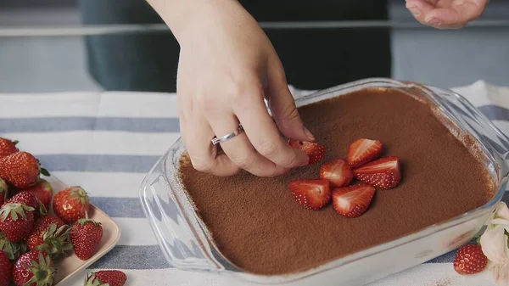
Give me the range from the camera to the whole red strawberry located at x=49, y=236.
About 95.5 centimeters
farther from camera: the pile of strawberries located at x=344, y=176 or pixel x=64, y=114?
Pixel x=64, y=114
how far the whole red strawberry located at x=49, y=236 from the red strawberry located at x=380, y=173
About 32.9 centimeters
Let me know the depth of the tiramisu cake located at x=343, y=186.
About 95.0 centimeters
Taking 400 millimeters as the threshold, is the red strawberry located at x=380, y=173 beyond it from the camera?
Yes
